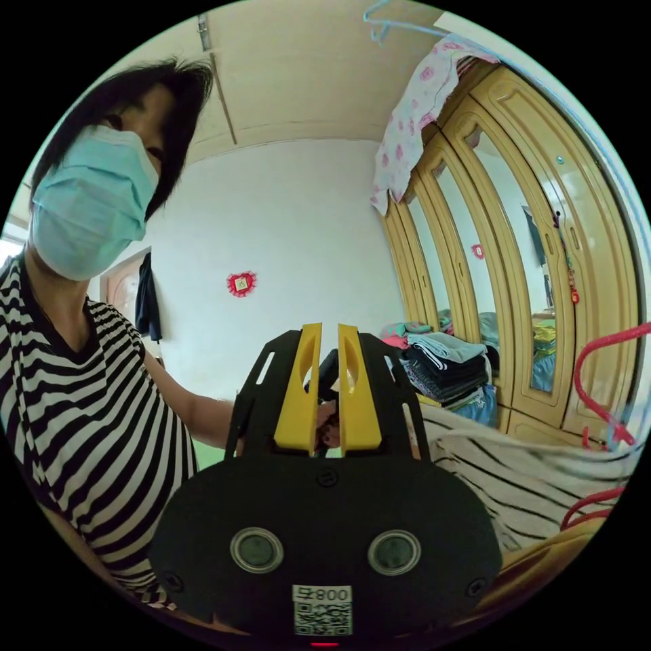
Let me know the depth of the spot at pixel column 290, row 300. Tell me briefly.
The depth of the spot at pixel column 290, row 300 is 2.892 meters.

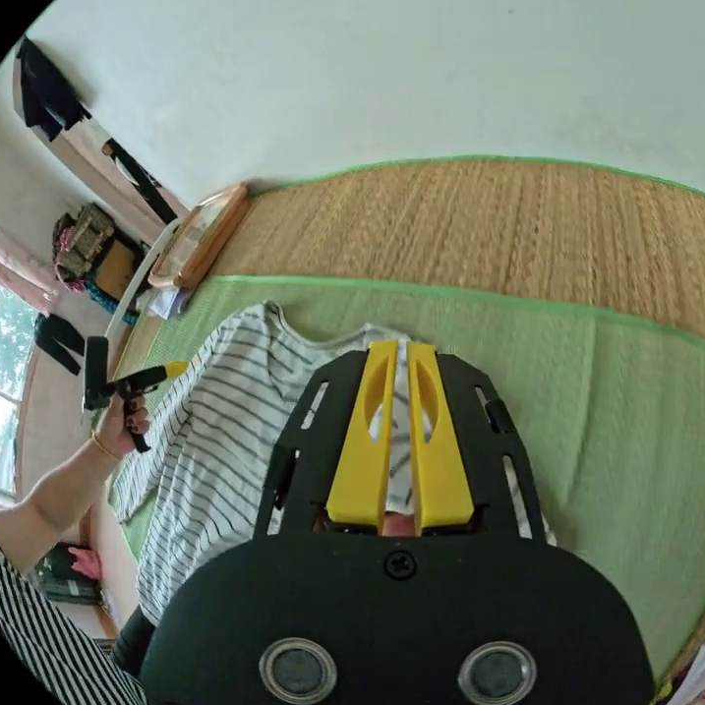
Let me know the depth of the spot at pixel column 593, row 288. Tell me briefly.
The depth of the spot at pixel column 593, row 288 is 0.269 meters.

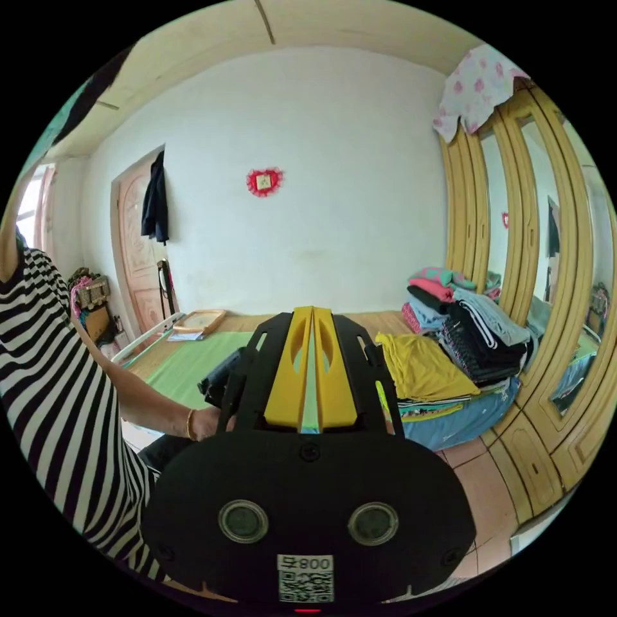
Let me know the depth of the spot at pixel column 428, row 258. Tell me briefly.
The depth of the spot at pixel column 428, row 258 is 2.178 meters.

